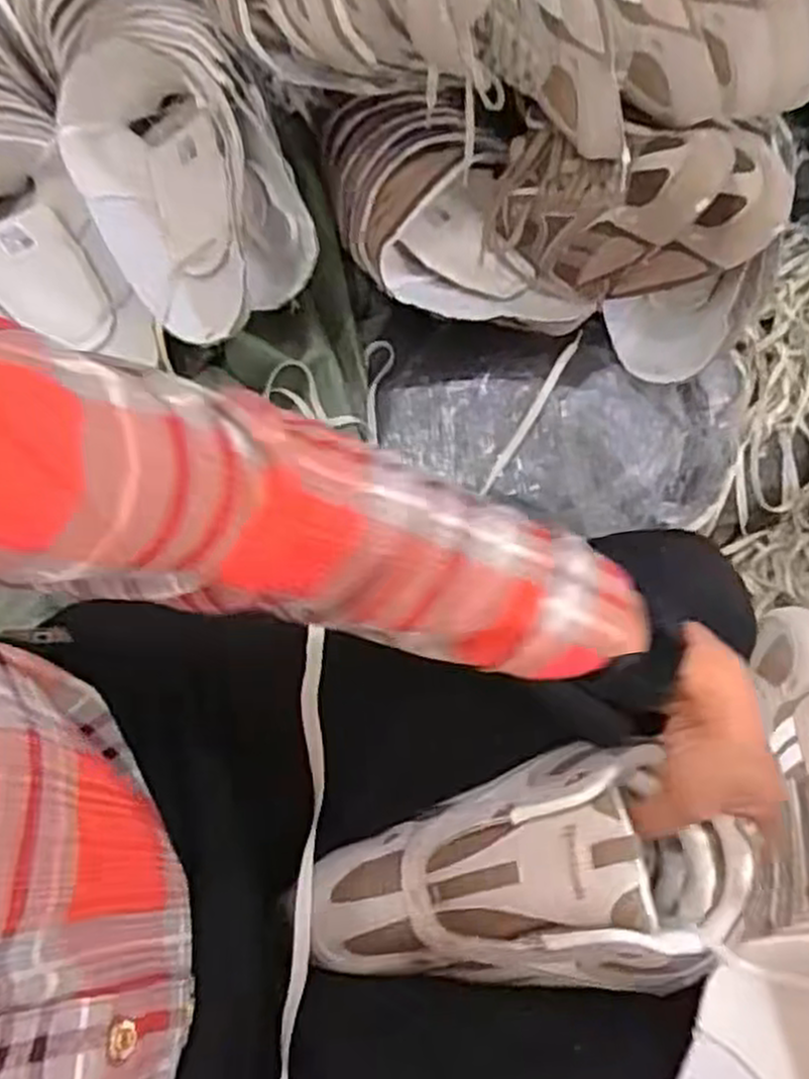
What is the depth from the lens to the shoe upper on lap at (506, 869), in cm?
41.6
